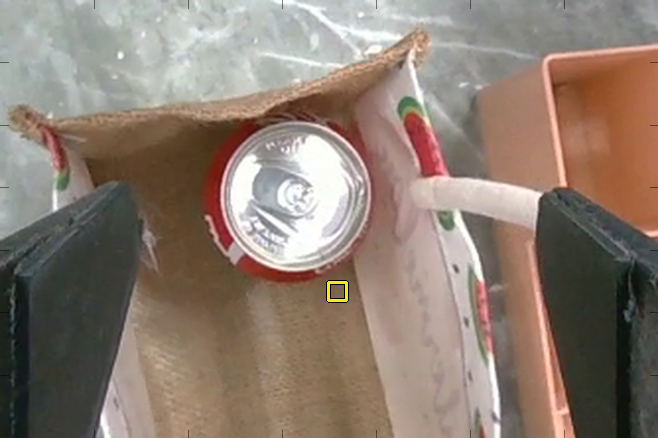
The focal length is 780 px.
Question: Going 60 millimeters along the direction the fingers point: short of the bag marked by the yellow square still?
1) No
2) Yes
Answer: 2)

